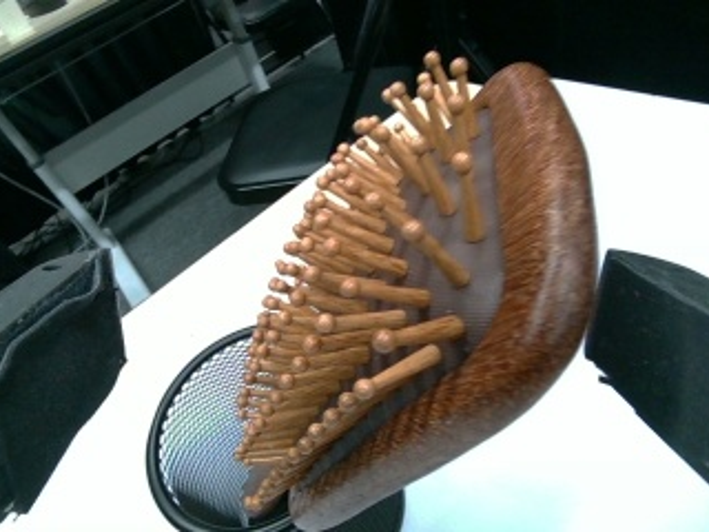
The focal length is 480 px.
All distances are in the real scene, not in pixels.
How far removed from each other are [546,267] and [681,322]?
0.033 meters

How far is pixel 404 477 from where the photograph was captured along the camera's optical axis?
0.282 ft

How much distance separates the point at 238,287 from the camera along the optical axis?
39.4 cm

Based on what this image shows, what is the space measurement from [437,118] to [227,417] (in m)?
0.179

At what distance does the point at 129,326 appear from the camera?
400mm

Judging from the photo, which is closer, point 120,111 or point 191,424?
point 191,424

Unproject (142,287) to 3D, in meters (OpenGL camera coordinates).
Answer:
(-0.613, -0.061, -1.352)

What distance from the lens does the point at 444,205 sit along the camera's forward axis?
8.2 centimetres

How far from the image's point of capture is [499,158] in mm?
86

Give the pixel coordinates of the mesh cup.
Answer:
(198, 442)

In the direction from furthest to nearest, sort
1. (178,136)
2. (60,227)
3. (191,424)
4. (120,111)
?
(178,136)
(60,227)
(120,111)
(191,424)

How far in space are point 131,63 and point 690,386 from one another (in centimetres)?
186.3

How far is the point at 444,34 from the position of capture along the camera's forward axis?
129.5cm

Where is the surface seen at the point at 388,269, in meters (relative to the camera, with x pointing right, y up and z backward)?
(0.006, -0.001, -0.083)

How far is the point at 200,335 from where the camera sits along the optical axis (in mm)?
354

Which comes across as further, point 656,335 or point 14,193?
point 14,193

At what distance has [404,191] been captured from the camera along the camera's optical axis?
0.298ft

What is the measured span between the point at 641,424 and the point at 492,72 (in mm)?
1271

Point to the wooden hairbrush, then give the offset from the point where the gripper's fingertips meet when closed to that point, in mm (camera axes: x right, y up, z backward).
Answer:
[475, 300], offset (15, -3, 39)
